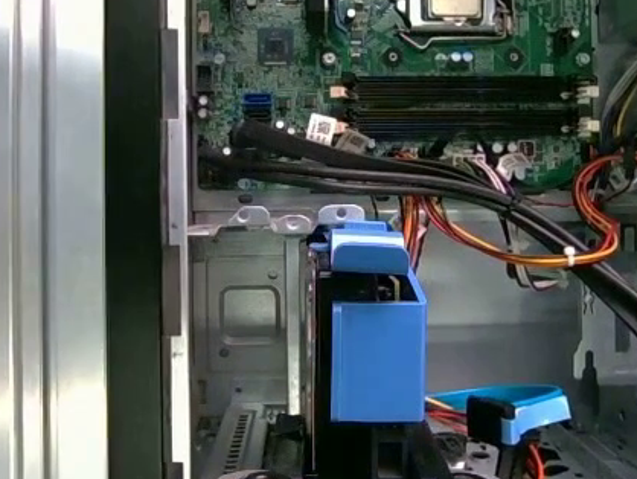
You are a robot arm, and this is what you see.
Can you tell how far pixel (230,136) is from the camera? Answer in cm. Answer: 34.4 centimetres
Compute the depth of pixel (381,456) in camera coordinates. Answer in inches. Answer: 5.1 inches
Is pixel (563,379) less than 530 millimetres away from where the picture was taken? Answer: yes
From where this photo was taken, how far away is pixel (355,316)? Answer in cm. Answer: 12.4 centimetres
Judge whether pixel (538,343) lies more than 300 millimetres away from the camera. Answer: yes
